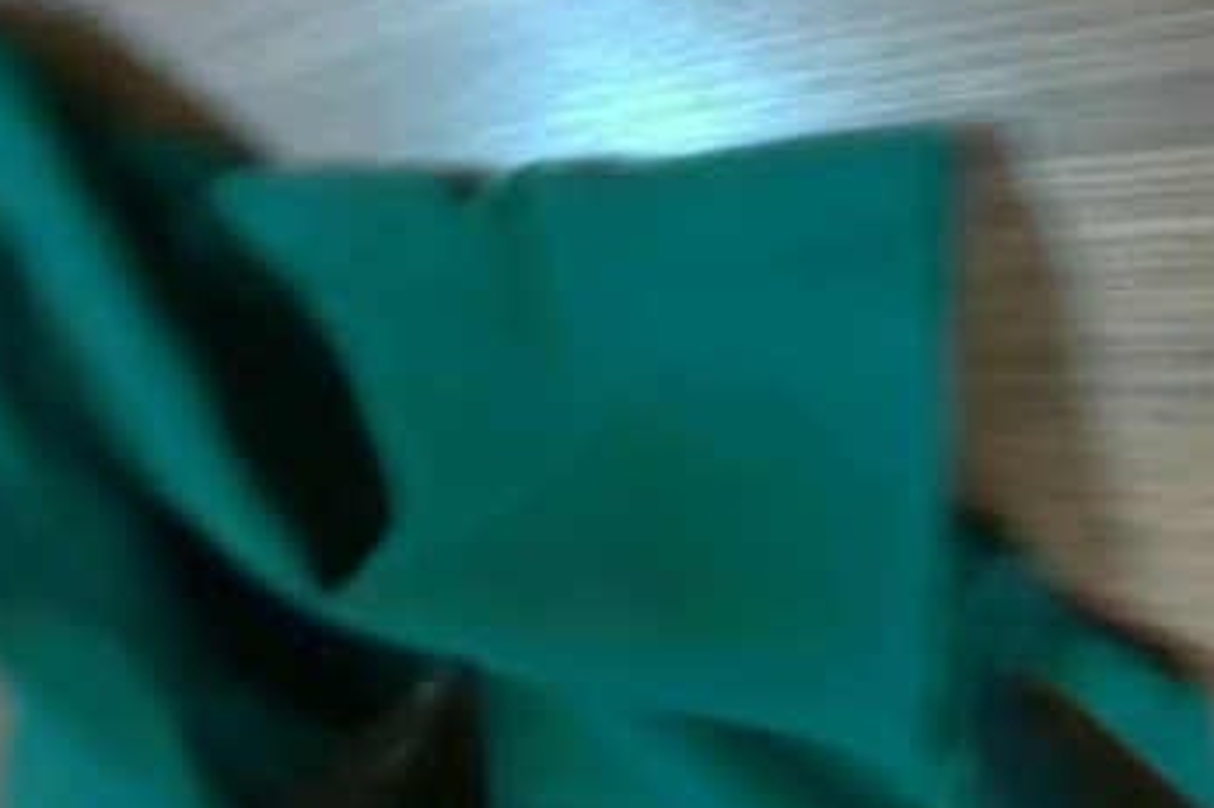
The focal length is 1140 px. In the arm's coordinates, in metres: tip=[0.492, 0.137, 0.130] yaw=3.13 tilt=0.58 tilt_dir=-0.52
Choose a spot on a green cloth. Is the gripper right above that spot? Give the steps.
Green cloth: pixel (323, 424)
Spot straight below the gripper: (1131, 389)
Offset right in the image ~ -0.204 m
Offset up in the image ~ -0.031 m
Image right, in the arm's axes = (cos(yaw), sin(yaw)) = (cos(3.13), sin(3.13)) = (-1.000, 0.012)
Image up, in the arm's axes = (-sin(yaw), cos(yaw)) = (-0.012, -1.000)
Move = offset right * image right + offset up * image up = -0.204 * (-1.000, 0.012) + (-0.031) * (-0.012, -1.000) = (0.204, 0.029) m
Target = tip + move = (0.492, 0.137) + (0.204, 0.029) = (0.696, 0.166) m
Distance to move = sqrt(0.204**2 + 0.029**2) = 0.206 m
Lined up (within 0.02 m)? 0.206 >= 0.02, so no
